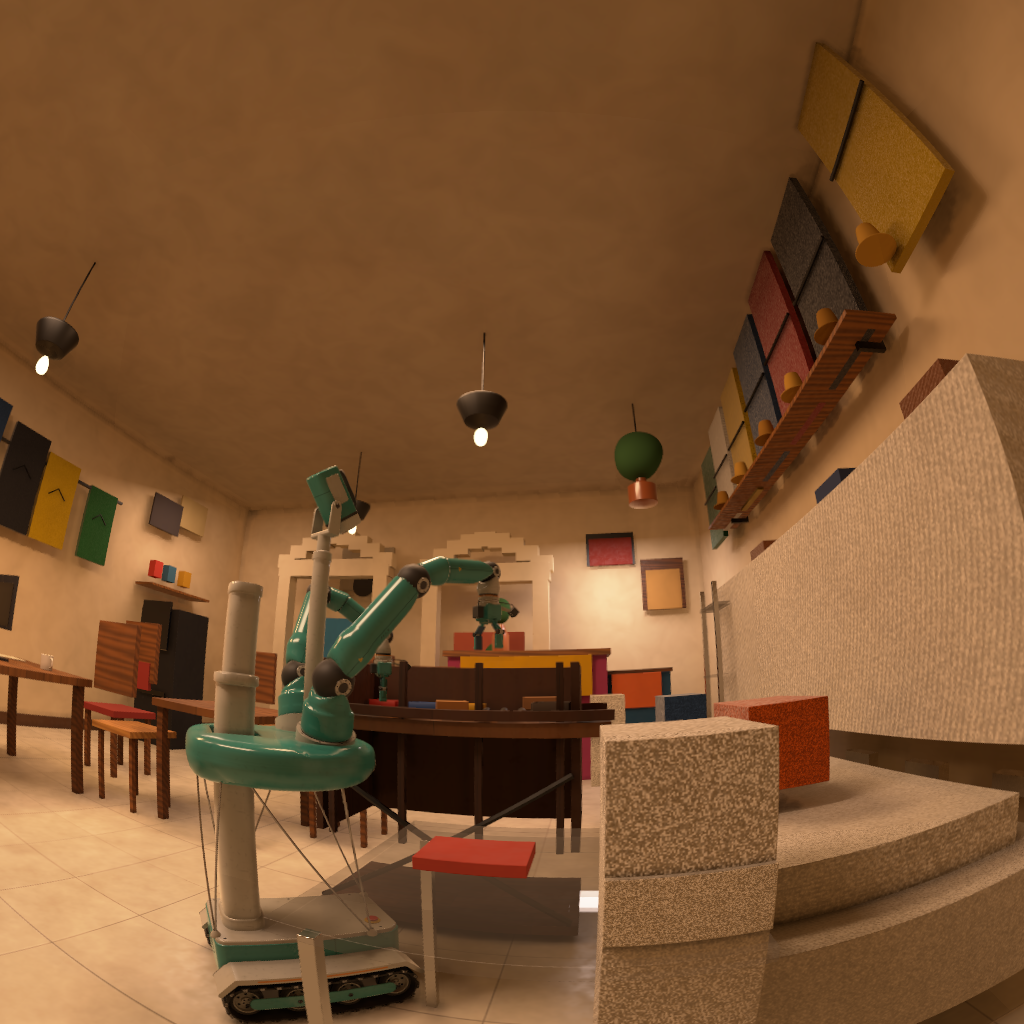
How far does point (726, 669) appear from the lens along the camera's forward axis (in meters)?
3.006

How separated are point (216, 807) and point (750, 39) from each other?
3.518 m

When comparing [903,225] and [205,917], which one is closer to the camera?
[205,917]

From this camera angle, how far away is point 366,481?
255.30 inches

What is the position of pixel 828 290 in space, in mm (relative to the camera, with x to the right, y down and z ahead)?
(1586, -1110, 2051)

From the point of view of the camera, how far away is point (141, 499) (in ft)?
17.018

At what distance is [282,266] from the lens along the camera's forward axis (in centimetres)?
294.0

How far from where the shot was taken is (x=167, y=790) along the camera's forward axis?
213.1cm

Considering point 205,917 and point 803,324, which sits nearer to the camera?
point 205,917

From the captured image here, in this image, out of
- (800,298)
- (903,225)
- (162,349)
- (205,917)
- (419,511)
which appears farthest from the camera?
(419,511)

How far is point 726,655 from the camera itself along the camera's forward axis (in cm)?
301.8

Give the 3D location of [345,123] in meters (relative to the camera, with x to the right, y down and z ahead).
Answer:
(-0.856, -1.997, 1.995)

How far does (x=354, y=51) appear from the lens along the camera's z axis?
1.604 meters

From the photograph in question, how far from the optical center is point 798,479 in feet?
10.359

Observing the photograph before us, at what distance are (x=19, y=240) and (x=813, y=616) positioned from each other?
17.505 ft

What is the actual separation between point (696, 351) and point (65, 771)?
19.134 feet

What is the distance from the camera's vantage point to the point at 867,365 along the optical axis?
2.097 meters

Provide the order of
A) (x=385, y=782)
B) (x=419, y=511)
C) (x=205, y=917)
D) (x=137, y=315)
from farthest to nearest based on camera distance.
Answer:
(x=419, y=511), (x=137, y=315), (x=385, y=782), (x=205, y=917)

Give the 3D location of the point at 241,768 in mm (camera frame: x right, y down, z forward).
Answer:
(-603, 572, 928)

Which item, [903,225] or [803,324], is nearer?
[903,225]

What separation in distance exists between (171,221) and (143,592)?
15.136ft

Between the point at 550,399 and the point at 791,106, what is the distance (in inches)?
128.83

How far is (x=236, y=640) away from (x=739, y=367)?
3.849m
